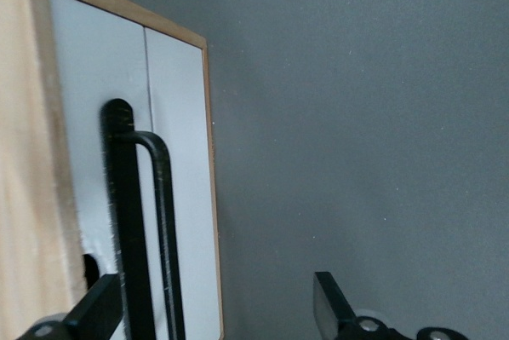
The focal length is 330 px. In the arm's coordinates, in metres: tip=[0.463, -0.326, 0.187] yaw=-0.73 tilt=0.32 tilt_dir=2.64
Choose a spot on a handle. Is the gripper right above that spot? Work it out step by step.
Handle: pixel (139, 243)
Spot straight below the gripper: (286, 199)
Gap right in the picture ≈ -0.076 m
Gap up in the picture ≈ 0.002 m
Picture right, in the arm's axes = (cos(yaw), sin(yaw)) = (cos(-0.73), sin(-0.73)) = (0.745, -0.667)
Picture up, in the arm's axes = (-sin(yaw), cos(yaw)) = (0.667, 0.745)
Move = gap right * picture right + gap up * picture up = -0.076 * (0.745, -0.667) + 0.002 * (0.667, 0.745) = (-0.055, 0.052) m
Target = tip + move = (0.463, -0.326) + (-0.055, 0.052) = (0.408, -0.274) m
Distance to move = sqrt((-0.055)^2 + 0.052^2) = 0.076 m
Lined up (within 0.02 m)? 0.076 >= 0.02, so no
